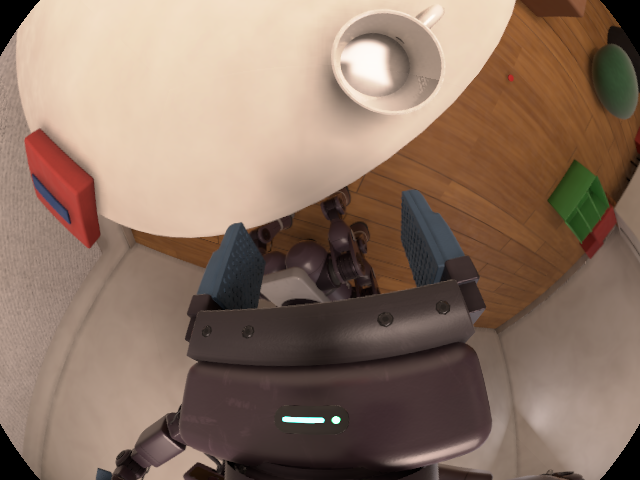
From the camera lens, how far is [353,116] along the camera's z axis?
208 mm

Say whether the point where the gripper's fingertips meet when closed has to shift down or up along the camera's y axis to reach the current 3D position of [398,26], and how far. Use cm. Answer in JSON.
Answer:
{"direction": "up", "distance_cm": 15.4}

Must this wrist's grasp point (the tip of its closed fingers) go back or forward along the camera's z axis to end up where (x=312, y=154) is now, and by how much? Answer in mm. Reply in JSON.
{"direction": "forward", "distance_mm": 112}

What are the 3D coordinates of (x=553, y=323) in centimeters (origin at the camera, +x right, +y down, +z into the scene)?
(259.4, 92.8, 135.1)

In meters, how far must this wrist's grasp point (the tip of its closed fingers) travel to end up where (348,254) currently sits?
0.605

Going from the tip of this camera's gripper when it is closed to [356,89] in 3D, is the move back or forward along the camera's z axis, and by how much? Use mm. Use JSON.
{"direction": "forward", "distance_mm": 51}

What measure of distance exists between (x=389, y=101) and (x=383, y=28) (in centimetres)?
6.9

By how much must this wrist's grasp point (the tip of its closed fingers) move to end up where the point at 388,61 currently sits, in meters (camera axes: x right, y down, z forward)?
(0.062, -0.165, 0.026)

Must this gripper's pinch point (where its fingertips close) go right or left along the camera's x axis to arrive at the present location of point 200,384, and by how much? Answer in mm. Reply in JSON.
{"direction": "left", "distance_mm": 41}

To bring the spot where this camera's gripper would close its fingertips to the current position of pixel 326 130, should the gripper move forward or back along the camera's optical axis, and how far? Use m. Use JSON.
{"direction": "forward", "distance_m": 0.090}

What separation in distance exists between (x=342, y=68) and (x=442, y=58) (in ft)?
0.340

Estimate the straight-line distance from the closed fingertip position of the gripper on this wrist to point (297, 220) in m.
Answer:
1.165

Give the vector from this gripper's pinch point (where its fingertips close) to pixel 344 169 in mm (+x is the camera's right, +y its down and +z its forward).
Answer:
(26, -78, 121)

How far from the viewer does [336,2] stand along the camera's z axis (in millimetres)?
123

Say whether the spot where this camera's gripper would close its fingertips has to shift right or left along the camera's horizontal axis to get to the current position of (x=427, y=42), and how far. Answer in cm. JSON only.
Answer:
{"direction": "right", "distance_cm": 7.2}

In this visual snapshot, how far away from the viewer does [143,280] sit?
143.1 cm

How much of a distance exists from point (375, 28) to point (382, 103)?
0.073m

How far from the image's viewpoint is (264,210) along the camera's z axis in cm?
30.5

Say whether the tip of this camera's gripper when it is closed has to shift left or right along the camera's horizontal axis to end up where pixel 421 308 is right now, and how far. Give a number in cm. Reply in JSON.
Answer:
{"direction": "right", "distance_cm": 2.7}

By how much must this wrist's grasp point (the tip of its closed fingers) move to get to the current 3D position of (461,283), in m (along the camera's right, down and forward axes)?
(0.046, 0.021, -0.065)
